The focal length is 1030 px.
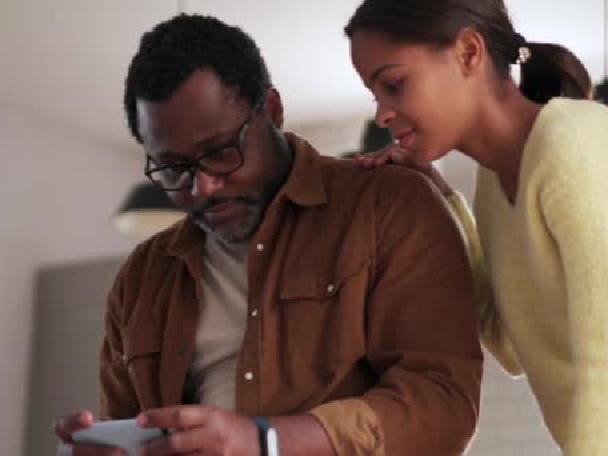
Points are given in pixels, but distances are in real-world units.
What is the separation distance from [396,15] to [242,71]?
1.12 feet

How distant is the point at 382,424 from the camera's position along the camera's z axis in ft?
4.01

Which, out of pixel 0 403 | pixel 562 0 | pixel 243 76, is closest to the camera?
pixel 243 76

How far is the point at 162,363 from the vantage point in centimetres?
150

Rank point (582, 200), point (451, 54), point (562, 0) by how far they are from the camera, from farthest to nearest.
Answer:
point (562, 0), point (451, 54), point (582, 200)

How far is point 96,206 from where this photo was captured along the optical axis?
17.3ft

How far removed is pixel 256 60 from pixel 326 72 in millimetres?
2904

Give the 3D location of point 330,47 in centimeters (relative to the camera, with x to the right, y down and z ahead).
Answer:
(11, -74, 421)

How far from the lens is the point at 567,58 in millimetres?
1388

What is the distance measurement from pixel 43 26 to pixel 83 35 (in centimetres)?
17

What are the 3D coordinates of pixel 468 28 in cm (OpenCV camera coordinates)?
(21, -26, 134)

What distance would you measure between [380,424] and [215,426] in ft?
0.68

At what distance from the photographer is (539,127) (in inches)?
46.6

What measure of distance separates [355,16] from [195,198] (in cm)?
35

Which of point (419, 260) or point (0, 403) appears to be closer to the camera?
point (419, 260)

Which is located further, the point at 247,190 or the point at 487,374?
the point at 487,374

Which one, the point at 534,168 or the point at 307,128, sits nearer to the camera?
the point at 534,168

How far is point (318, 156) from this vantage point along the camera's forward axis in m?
1.59

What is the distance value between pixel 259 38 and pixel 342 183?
2.71 m

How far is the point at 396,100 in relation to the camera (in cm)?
132

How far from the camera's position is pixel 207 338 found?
150cm

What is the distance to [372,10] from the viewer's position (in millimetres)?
1355

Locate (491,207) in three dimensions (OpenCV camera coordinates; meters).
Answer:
(0.25, -0.03, 1.37)
